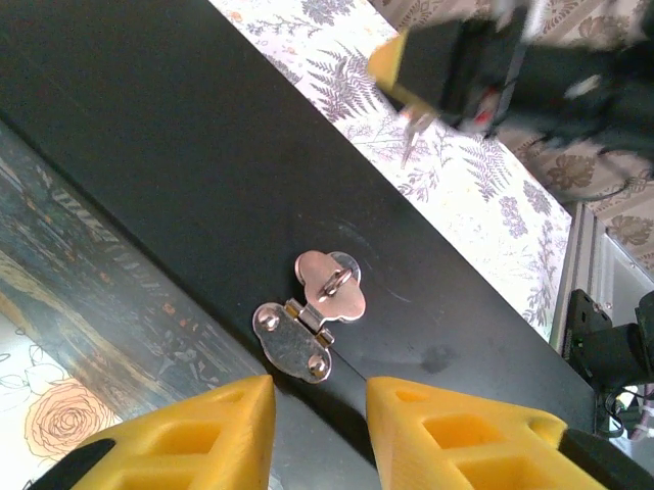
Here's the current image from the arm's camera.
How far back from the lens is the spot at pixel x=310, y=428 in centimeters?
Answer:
10.1 centimetres
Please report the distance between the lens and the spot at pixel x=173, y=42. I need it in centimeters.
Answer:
11.6 centimetres
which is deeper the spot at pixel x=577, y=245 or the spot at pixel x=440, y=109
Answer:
The spot at pixel x=577, y=245
